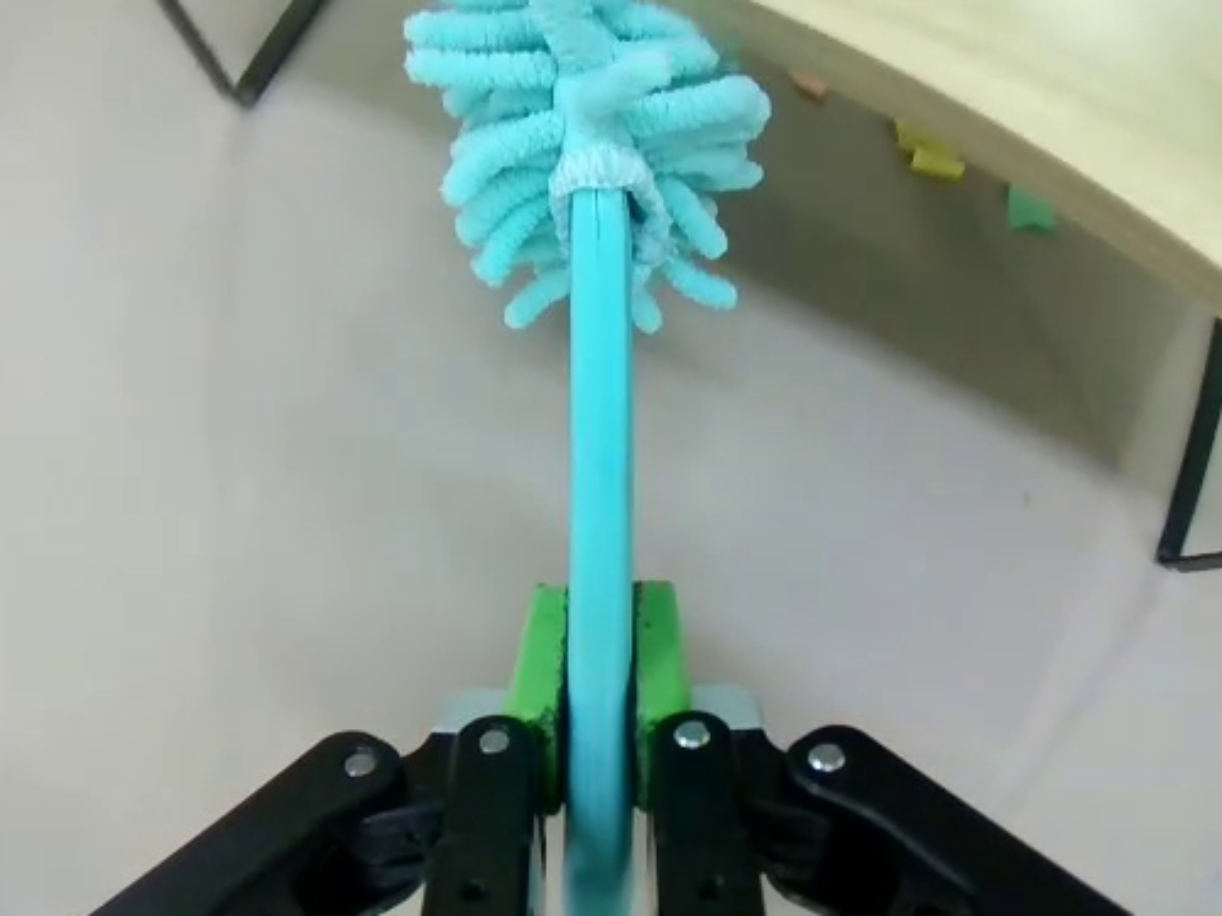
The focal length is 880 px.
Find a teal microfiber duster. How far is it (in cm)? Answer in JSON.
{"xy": [584, 86], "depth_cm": 13.7}
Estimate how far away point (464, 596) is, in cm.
28.4
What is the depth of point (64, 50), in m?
0.336
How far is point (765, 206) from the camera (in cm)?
30.6
